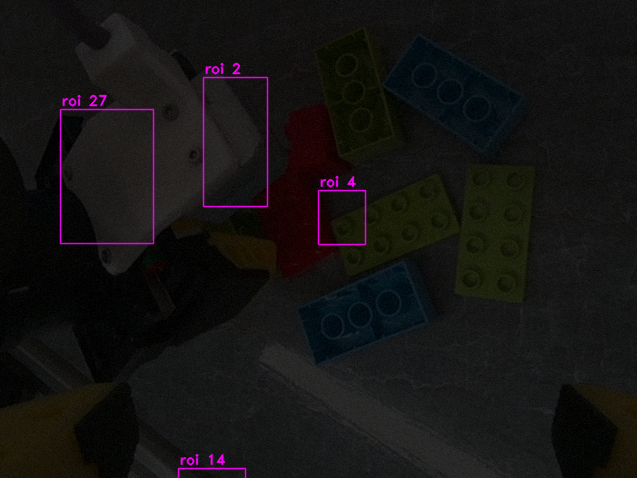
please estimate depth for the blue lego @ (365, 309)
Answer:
Approximately 0.269 meters.
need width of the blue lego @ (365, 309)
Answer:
Approximately 0.031 meters.
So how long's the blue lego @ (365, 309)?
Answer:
Approximately 0.067 meters.
